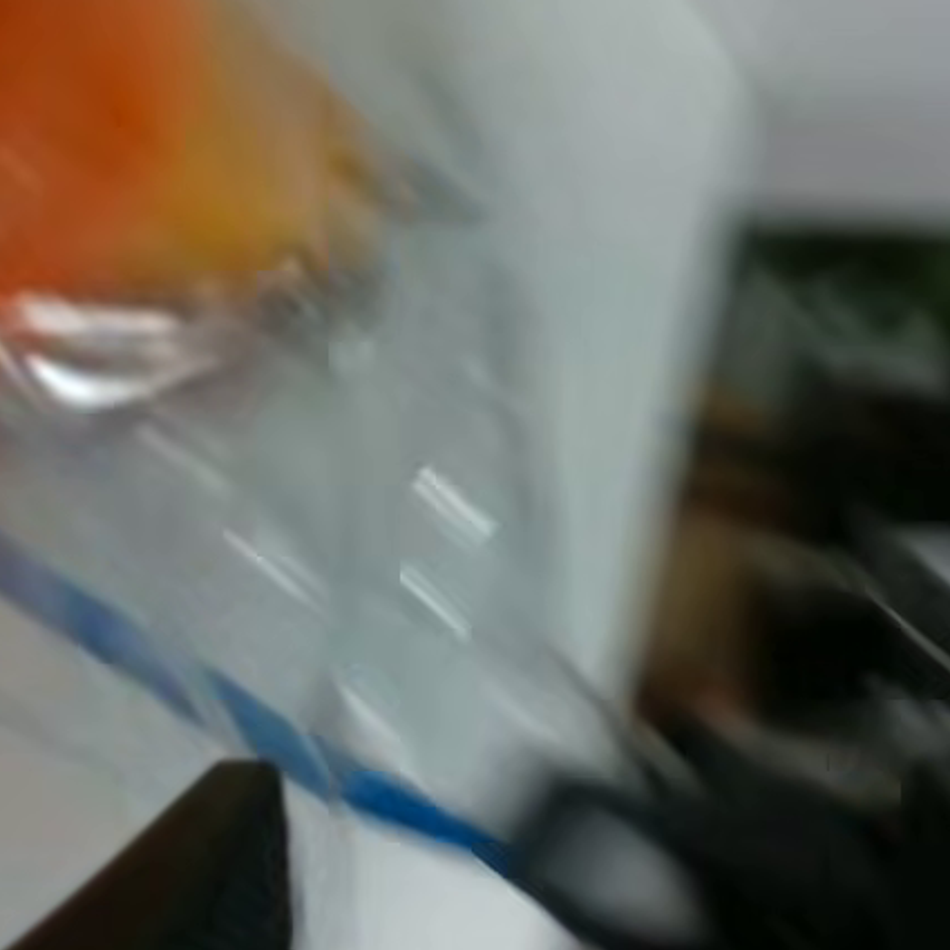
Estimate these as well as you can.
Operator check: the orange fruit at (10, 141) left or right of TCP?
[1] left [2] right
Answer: 1
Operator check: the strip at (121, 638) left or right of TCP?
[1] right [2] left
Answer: 2
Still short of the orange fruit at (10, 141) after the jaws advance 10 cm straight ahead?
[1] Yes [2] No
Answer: 1
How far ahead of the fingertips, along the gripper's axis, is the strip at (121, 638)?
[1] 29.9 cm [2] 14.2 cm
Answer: 2
